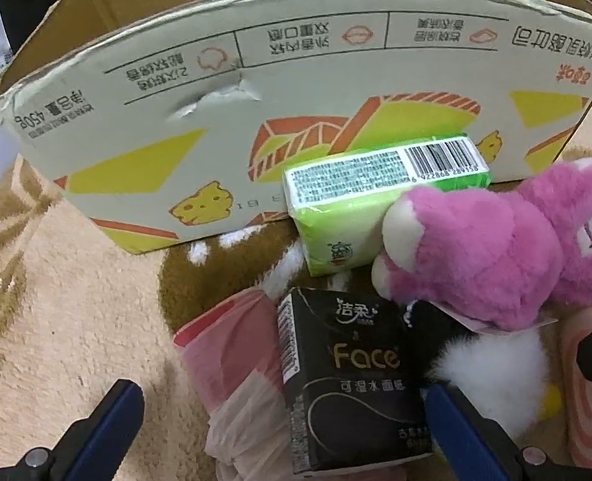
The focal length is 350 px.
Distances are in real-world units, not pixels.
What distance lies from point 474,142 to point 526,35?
0.193 ft

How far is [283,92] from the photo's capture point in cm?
9.7

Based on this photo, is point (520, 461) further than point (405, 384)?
No

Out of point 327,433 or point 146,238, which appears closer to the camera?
point 327,433

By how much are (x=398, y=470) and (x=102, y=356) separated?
0.473ft

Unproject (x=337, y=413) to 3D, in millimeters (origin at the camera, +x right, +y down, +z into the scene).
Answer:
(13, 51, 94)

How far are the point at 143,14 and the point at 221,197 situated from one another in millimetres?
148

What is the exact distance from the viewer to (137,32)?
67mm

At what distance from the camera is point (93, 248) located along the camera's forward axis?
176 millimetres

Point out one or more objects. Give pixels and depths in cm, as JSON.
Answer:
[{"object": "pink plush bear", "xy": [504, 250], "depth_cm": 8.8}, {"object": "white fluffy toy", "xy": [498, 373], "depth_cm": 9.1}, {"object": "black Face tissue pack", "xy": [346, 384], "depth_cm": 10.1}, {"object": "green tissue pack", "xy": [368, 198], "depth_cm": 11.3}, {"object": "pink plastic-wrapped roll", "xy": [284, 468], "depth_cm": 9.9}, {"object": "open cardboard box", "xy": [290, 86], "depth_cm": 9.5}]

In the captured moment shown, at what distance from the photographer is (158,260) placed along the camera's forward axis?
16.7cm

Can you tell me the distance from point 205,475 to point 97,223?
117 mm

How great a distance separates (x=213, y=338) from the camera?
125mm

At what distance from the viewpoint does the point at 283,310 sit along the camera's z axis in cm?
12.5

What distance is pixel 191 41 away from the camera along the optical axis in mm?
74

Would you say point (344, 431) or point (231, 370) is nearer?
point (344, 431)

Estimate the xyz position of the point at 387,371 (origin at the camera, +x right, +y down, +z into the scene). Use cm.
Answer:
(3.1, 4.3, 10.7)

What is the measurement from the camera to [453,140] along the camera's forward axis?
0.397 ft
